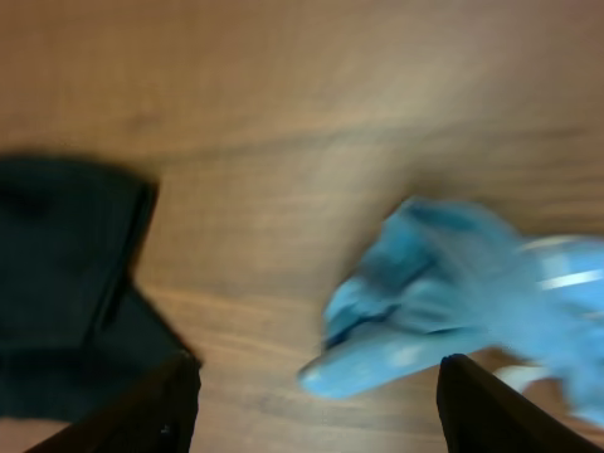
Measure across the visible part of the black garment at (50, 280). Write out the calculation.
Real size ≈ 19.2 cm
Edge pixels: (50, 159), (50, 418)
Size in the image = 418 − 159 = 259 px
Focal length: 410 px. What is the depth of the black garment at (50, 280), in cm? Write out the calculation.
Depth = focal length × real size / size in the image = 410 × 19.2 / 259 = 30.4 cm
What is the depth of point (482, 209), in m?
0.242
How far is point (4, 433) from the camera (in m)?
0.349
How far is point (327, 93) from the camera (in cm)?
25.0
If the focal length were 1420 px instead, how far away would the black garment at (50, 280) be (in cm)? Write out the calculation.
Depth = focal length × real size / size in the image = 1420 × 19.2 / 259 = 105.3 cm
